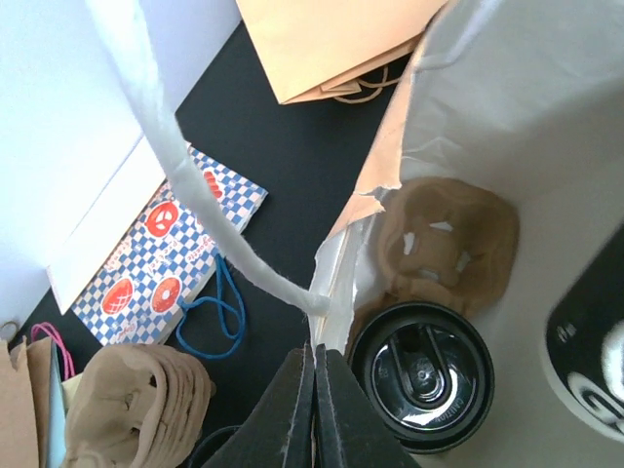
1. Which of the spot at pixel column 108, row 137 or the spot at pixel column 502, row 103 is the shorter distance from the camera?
spot at pixel column 502, row 103
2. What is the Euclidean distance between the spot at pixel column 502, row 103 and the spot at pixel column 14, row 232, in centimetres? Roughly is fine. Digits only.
61
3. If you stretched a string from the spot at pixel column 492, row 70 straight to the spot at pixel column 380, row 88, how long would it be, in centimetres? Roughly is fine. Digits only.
27
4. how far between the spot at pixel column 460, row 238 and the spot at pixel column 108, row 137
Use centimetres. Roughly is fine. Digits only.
52
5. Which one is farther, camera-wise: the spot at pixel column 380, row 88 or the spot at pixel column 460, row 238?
spot at pixel column 380, row 88
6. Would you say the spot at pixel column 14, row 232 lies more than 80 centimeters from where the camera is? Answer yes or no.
No
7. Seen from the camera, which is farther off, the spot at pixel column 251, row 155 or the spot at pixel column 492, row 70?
spot at pixel column 251, row 155
